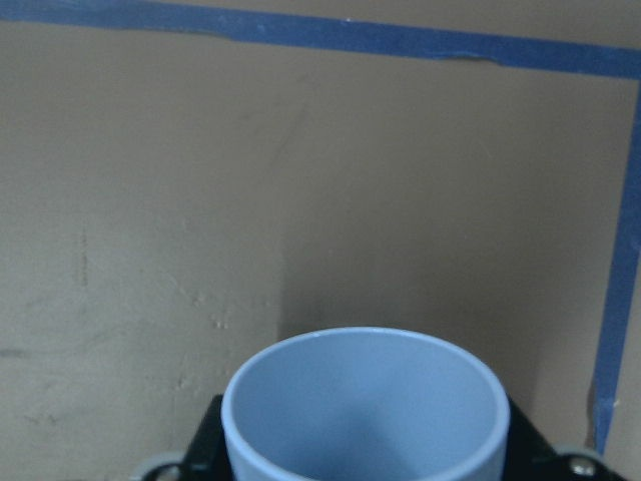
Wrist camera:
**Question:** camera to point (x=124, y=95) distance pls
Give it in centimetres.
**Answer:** about 18.4 centimetres

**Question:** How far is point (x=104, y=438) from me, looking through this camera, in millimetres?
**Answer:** about 200 millimetres

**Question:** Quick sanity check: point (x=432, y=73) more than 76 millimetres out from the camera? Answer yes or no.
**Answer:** yes

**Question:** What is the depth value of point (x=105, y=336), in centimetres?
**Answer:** about 19.5 centimetres

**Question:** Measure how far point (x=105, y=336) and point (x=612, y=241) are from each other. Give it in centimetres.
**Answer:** about 21.2 centimetres

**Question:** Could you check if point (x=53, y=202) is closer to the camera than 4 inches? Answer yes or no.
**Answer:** no

